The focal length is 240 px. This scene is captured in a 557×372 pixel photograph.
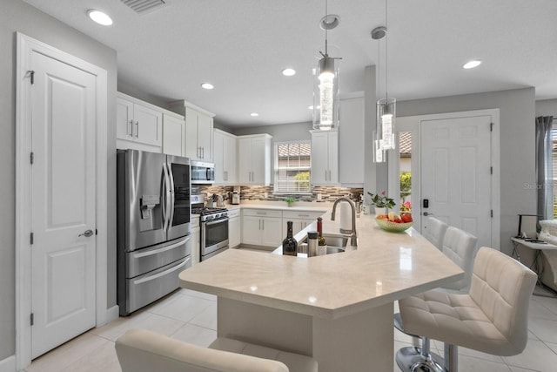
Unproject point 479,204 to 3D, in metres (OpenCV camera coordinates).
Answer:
(2.92, 0.27, 3.47)

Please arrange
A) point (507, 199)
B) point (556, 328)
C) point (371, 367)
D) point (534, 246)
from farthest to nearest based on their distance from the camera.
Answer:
point (507, 199) > point (534, 246) > point (556, 328) > point (371, 367)

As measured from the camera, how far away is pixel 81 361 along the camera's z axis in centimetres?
181

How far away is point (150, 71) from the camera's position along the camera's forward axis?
283cm

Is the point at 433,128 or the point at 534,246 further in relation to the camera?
the point at 433,128

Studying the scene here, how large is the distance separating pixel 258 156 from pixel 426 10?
145 inches

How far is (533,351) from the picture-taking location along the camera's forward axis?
1938 millimetres

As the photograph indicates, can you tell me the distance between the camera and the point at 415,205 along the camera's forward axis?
3730mm

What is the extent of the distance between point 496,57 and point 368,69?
129 cm

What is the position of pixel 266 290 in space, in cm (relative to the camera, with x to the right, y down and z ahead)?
(-5, 40, 92)

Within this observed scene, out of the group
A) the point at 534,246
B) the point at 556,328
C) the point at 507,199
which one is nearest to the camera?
the point at 556,328

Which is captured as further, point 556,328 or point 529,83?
point 529,83

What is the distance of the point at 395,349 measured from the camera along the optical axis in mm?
1968

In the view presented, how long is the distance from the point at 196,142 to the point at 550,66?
4.65 metres

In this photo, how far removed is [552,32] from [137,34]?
3.63 m

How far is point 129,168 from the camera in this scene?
7.87 ft

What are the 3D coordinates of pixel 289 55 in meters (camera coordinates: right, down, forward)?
(0.11, -1.35, 2.45)

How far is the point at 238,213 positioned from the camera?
16.2 ft

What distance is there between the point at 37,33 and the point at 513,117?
537cm

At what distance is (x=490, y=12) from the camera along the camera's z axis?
1835 mm

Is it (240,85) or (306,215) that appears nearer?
(240,85)

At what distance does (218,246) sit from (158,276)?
149 cm

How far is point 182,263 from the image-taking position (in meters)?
3.07
